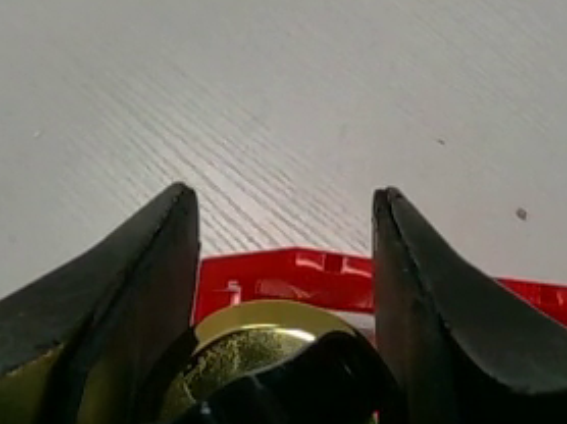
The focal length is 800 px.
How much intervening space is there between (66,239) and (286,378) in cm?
31.4

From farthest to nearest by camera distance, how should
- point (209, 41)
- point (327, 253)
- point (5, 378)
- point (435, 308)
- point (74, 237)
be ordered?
point (209, 41)
point (74, 237)
point (327, 253)
point (435, 308)
point (5, 378)

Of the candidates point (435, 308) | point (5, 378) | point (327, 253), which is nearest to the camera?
point (5, 378)

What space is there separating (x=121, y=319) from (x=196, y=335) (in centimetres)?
3.4

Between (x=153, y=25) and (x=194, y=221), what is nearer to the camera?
(x=194, y=221)

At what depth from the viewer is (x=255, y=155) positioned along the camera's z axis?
414 mm

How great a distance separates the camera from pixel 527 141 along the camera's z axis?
0.423 m

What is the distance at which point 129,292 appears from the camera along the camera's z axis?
0.318ft

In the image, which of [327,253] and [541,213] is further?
[541,213]

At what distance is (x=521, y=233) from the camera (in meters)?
0.412

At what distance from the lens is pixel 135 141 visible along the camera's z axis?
412 mm

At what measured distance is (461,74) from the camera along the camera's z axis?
0.430m

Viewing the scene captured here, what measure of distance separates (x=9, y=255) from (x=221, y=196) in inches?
4.16

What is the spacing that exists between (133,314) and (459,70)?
1.194ft

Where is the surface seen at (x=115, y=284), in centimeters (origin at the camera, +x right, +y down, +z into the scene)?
(-2.0, 0.8, 9.8)

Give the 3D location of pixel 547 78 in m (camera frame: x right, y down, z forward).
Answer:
(0.147, -0.074, 0.432)

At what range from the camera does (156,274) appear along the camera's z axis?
0.108 m

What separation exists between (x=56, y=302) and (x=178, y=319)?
0.036m

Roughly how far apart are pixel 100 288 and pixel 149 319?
0.46 inches

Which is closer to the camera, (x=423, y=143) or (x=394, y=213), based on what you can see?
(x=394, y=213)

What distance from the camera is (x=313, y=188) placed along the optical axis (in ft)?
1.350

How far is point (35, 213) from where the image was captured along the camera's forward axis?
0.401 meters

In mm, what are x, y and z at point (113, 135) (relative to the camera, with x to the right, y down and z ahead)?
(-87, -40, 412)
